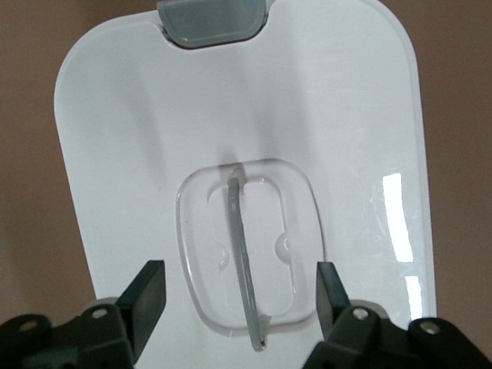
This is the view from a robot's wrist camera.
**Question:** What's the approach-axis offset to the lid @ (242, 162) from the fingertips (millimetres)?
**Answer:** 66 mm or so.

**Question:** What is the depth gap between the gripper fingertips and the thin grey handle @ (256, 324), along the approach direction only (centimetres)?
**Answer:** About 7.7 cm along the axis.

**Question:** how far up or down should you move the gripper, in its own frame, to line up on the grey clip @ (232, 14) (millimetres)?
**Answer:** It's 139 mm up in the gripper's frame.

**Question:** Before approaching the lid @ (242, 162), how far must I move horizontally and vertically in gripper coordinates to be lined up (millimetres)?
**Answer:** Move 2 mm left and 52 mm up.

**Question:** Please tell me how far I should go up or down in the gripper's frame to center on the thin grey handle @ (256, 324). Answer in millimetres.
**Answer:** Shift 63 mm down.

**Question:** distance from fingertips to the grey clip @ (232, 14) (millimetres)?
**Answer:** Approximately 149 mm.

